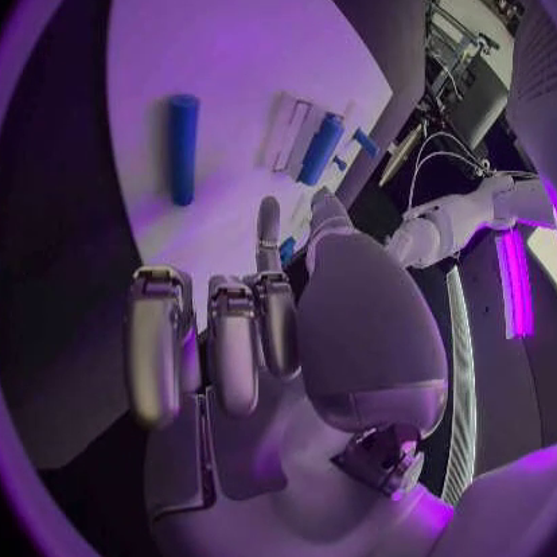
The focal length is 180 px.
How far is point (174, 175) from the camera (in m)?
0.080
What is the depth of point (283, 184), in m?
0.204
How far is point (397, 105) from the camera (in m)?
0.343
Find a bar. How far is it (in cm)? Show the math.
Position in the image: (322, 148)
Endpoints: (303, 183), (337, 116)
Span in pixels = sqrt((337 - 303)**2 + (183 - 116)**2) = 75 px
Real span ~ 6.2 cm
Distance = focal length * real span / span in pixels = 180 * 6.2 / 75 = 14.9 cm
